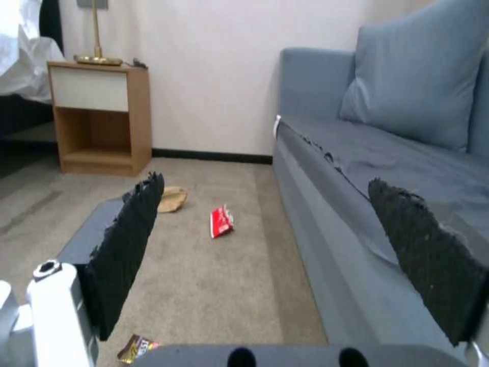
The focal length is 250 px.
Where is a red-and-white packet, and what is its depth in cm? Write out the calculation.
Location: (221, 221)
Opposite edges: (210, 225), (232, 217)
Size in pixels = √((232 - 210)² + (225 - 217)²) = 23 px
Physical size ≈ 10.0 cm
Depth = focal length · physical size / size in pixels = 250 · 10.0 / 23 = 108.7 cm
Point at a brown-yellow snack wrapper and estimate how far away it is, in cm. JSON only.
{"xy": [135, 348], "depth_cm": 55.1}
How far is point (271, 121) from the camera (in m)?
1.66
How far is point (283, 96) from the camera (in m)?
1.48
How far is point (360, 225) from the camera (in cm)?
46.1
